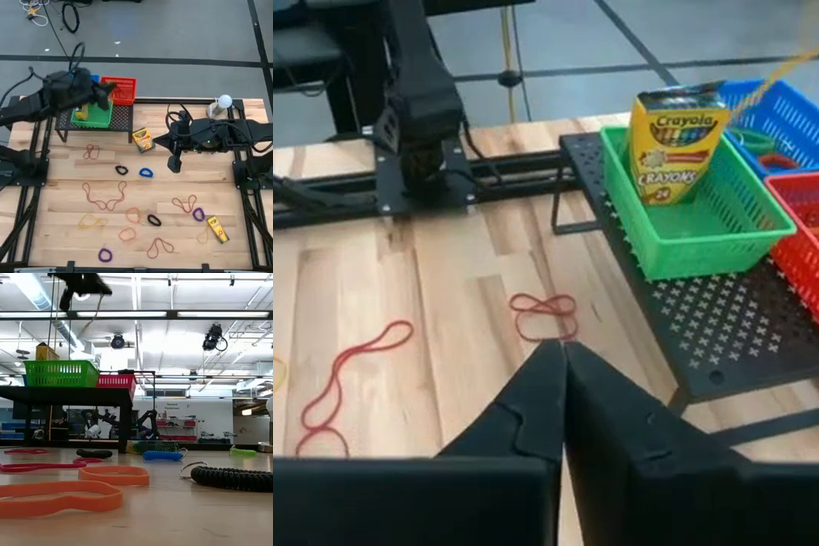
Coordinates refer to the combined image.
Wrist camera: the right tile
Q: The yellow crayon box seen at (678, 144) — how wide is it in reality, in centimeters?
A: 7.5
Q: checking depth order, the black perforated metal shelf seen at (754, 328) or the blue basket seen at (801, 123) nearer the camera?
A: black perforated metal shelf
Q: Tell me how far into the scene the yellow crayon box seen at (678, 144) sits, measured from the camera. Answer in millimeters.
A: 406
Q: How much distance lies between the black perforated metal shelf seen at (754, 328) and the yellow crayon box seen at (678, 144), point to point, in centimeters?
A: 15.9
